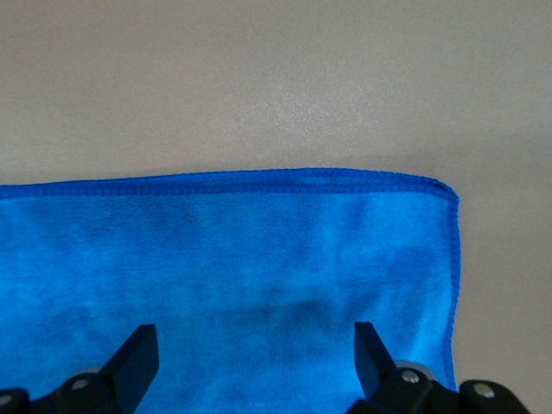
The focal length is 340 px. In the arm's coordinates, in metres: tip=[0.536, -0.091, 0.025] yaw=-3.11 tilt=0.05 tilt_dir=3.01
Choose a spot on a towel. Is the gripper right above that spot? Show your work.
Towel: at (254, 269)
Spot straight below the gripper: (256, 312)
Error right in the picture ≈ -0.001 m
Error up in the picture ≈ 0.025 m
Picture right, in the arm's axes = (cos(yaw), sin(yaw)) = (cos(-3.11), sin(-3.11)) = (-1.000, -0.032)
Picture up, in the arm's axes = (-sin(yaw), cos(yaw)) = (0.032, -1.000)
Move = error right × picture right + error up × picture up = -0.001 × (-1.000, -0.032) + 0.025 × (0.032, -1.000) = (0.002, -0.025) m
Goal = tip + move = (0.536, -0.091) + (0.002, -0.025) = (0.538, -0.116) m
Distance to move = √(0.002² + (-0.025)²) = 0.025 m
Lined up (within 0.02 m)? 0.025 ≥ 0.02, so no
